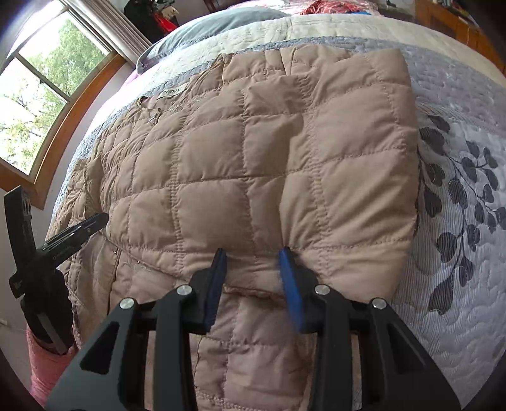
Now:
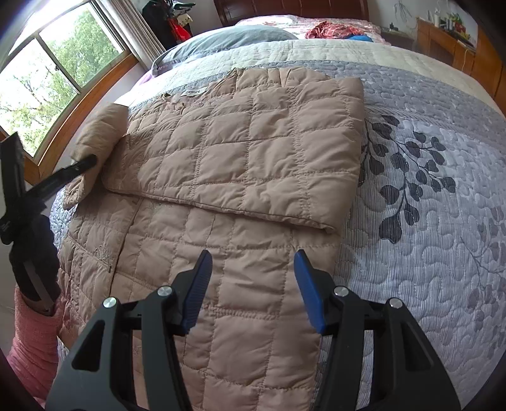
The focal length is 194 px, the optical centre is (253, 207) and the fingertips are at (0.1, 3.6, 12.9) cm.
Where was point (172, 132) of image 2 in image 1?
[136, 158]
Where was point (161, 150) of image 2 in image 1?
[128, 187]
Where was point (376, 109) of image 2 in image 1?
[420, 106]
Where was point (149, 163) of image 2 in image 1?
[119, 206]
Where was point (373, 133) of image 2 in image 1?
[423, 145]
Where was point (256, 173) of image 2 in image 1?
[266, 242]
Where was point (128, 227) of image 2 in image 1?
[110, 283]
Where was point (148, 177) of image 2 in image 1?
[120, 229]
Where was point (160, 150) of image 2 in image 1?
[127, 188]
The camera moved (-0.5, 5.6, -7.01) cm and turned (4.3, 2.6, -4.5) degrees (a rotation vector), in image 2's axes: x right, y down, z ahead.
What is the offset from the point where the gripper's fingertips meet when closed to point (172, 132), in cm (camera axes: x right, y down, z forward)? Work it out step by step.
Match in image 1: (136, 158)
Lens distortion: noticeable, but triangulation still works here
Without the rotation = (136, 158) rotated by (-4.3, -2.6, 4.5) degrees = (130, 163)
Shift in x = 130 − 172 = -42 px
Pixels from centre = 130 − 253 = -123 px
Depth = (focal length × move right − pixels from centre × move ahead) / shift = (194 × (-0.5) − (-123) × (-7.01)) / (-42) = (-97 − 862.23) / (-42) = -959.23 / (-42) = 22.8 cm
Right of the camera ≈ -10.7 cm
Down from the camera ≈ -9.9 cm
Offset = (right, down, depth) − fingertips = (-10.7, -9.9, 22.8) − (0.1, 3.6, 12.9) = (-10.8, -13.5, 9.9) cm
Between the fingers? no
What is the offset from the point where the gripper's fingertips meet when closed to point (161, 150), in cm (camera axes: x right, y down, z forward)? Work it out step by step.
Match in image 1: (128, 187)
Lens distortion: too large to triangulate
Depth ≈ 22.6 cm
Right of the camera ≈ -11.9 cm
Down from the camera ≈ -7.4 cm
Offset = (right, down, depth) − fingertips = (-11.9, -7.4, 22.6) − (0.1, 3.6, 12.9) = (-12.0, -11.0, 9.7) cm
Between the fingers? no
